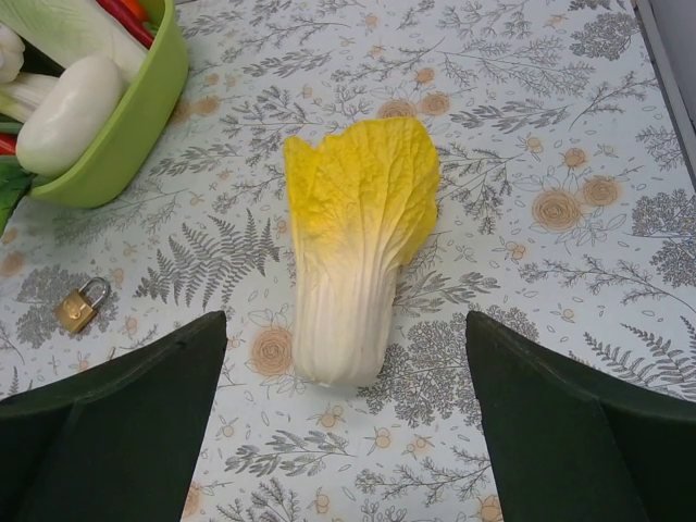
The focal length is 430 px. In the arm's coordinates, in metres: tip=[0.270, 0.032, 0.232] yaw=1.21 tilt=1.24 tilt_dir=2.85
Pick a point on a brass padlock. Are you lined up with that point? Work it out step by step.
Brass padlock: at (76, 310)
Going straight down, the gripper lands at: (401, 381)
Error right in the image ≈ -0.319 m
Error up in the image ≈ 0.072 m
Image right, in the arm's axes = (cos(yaw), sin(yaw)) = (cos(1.21), sin(1.21)) = (0.353, 0.936)
Image up, in the arm's axes = (-sin(yaw), cos(yaw)) = (-0.936, 0.353)
Move = error right × image right + error up × image up = -0.319 × (0.353, 0.936) + 0.072 × (-0.936, 0.353) = (-0.180, -0.273) m
New position = tip + move = (0.270, 0.032) + (-0.180, -0.273) = (0.090, -0.241) m
Distance to move = √((-0.180)² + (-0.273)²) = 0.327 m
Lined up (within 0.02 m)? 0.327 ≥ 0.02, so no
